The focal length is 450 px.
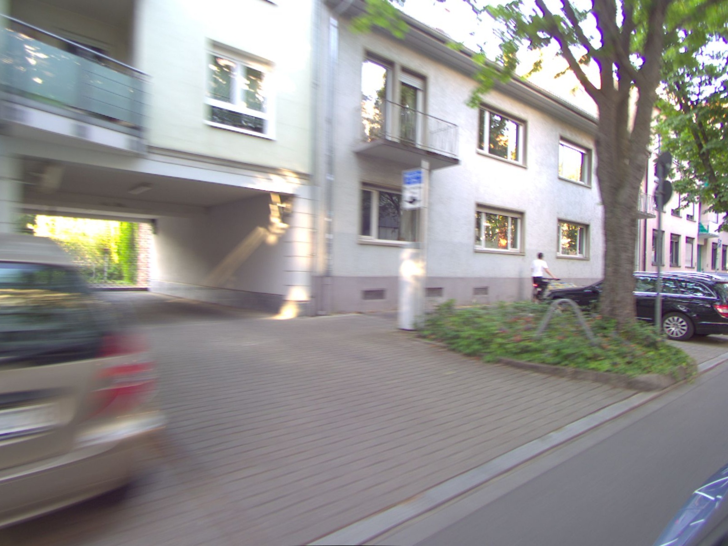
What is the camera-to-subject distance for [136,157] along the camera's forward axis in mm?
7813

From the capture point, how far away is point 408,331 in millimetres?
8564

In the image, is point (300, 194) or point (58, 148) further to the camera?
point (300, 194)

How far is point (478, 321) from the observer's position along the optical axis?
7.47 meters

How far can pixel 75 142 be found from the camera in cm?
698

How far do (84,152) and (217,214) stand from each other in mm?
6148

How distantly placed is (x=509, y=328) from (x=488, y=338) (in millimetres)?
396

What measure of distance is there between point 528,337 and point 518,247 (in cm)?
1040

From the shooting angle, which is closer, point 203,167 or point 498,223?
point 203,167

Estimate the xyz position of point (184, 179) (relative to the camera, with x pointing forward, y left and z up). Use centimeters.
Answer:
(867, 352, 177)

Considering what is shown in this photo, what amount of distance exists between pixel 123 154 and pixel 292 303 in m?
4.47

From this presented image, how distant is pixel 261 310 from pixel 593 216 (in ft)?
52.4

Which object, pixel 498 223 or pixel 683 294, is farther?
pixel 498 223

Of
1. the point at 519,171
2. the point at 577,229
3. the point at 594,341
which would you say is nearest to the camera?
the point at 594,341

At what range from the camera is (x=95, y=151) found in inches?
290

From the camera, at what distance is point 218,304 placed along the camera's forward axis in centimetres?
1271

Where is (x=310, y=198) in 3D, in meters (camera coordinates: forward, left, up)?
(10.26, 1.24, 1.64)

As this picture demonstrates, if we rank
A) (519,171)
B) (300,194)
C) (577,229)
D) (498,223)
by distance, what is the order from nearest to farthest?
(300,194) < (519,171) < (498,223) < (577,229)

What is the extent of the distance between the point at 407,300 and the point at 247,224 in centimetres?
526

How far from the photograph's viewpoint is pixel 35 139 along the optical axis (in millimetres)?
6791

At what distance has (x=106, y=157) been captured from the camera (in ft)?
24.5

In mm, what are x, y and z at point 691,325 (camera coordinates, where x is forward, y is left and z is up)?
(10224, -7183, -1094)

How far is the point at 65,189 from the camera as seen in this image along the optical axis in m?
11.3
